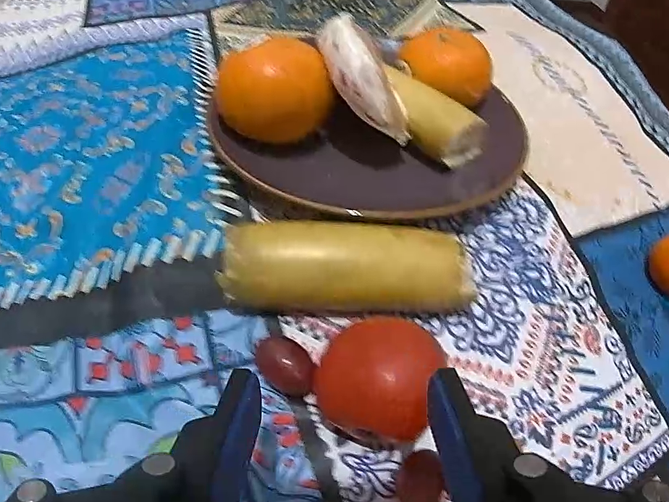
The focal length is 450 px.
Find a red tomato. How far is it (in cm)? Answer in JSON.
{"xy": [375, 370], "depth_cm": 14.6}
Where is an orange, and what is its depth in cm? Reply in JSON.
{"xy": [274, 89], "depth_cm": 20.5}
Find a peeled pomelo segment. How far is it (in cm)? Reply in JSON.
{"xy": [351, 56], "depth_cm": 20.1}
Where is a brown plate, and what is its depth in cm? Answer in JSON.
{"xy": [351, 171], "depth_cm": 23.7}
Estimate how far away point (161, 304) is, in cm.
19.2
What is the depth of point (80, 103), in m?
0.261
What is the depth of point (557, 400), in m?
0.178
